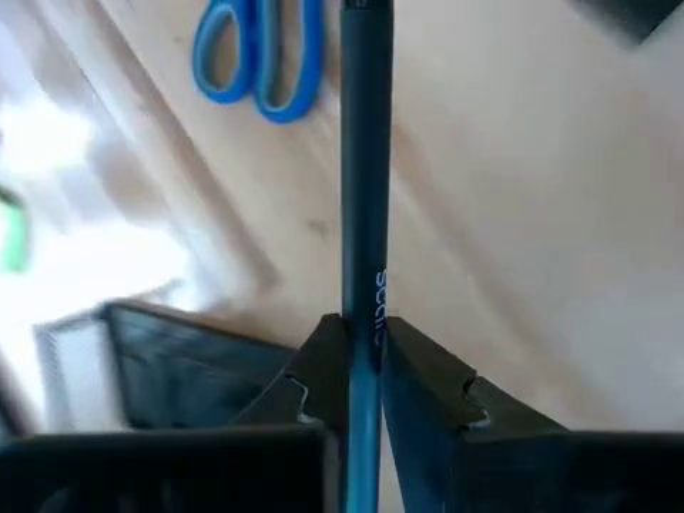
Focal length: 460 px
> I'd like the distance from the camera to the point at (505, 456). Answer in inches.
1.9 in
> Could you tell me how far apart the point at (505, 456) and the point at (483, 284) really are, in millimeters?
160 mm
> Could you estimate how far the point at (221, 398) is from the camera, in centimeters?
29.6 cm
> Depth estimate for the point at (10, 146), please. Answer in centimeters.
35.7 cm
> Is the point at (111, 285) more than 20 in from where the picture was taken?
no
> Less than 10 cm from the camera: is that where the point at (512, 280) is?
no
